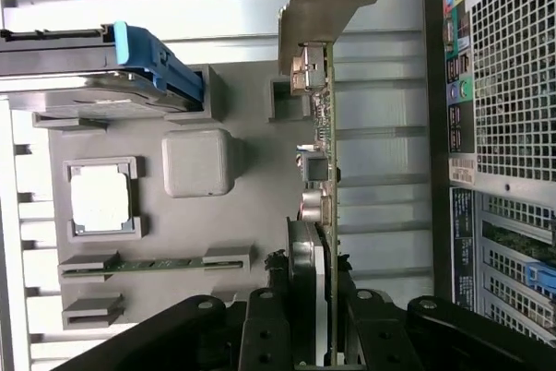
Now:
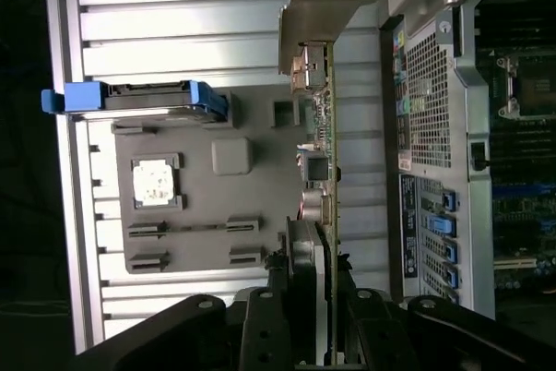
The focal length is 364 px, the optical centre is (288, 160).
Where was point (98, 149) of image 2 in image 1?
[28, 151]
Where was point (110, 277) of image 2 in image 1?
[42, 330]
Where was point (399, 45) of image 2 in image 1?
[456, 1]
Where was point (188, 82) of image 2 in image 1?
[112, 27]
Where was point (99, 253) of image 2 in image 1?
[27, 296]
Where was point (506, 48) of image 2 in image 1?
out of view
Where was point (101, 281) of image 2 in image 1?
[31, 336]
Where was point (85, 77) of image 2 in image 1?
hidden
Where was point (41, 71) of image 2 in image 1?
hidden
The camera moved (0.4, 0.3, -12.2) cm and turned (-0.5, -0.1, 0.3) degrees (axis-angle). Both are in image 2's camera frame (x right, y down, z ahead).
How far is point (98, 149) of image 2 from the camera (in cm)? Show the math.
Match in image 1: (28, 151)
Lens distortion: small
Corrected for the turn = (28, 151) rotated by (0.5, 0.1, -0.3) degrees = (29, 149)
Disparity in x = 29 − 98 = -69 px
Pixels from centre = 29 − 288 = -259 px
Depth = (focal length × move right − pixels from centre × move ahead) / disparity = (364 × 0.4 − (-259) × (-12.2)) / (-69) = (145.6 − 3159.8) / (-69) = -3014.2 / (-69) = 43.7 cm
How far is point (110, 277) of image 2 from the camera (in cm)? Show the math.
Match in image 1: (42, 330)
Lens distortion: small
Corrected for the turn = (42, 330) rotated by (0.5, 0.1, -0.3) degrees = (45, 327)
Disparity in x = 45 − 110 = -65 px
Pixels from centre = 45 − 288 = -243 px
Depth = (focal length × move right − pixels from centre × move ahead) / disparity = (364 × 0.4 − (-243) × (-12.2)) / (-65) = (145.6 − 2964.6) / (-65) = -2819 / (-65) = 43.4 cm
